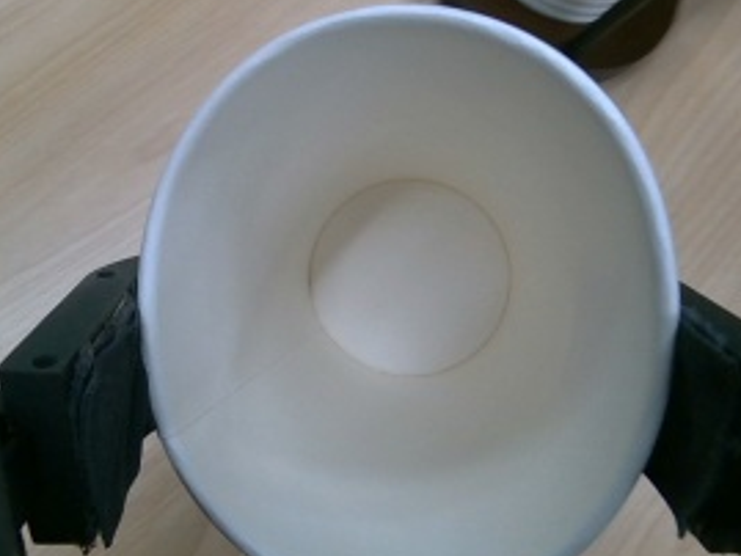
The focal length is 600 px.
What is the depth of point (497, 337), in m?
0.132
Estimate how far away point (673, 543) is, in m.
0.205
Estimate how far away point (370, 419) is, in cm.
11.3
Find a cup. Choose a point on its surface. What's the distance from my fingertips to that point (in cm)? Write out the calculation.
Where the fingertips would meet: pixel (362, 326), depth ≈ 11.4 cm
Cup: pixel (411, 301), depth ≈ 14.1 cm
Forward = object depth − fingertip depth = 14.1 − 11.4 = 2.7 cm
Right of the fingertips ≈ 1.4 cm
Down from the fingertips ≈ -0.4 cm
Total distance = √(forward² + right² + down²) = √(2.7² + 1.4² + (-0.4)²) = 3.1 cm
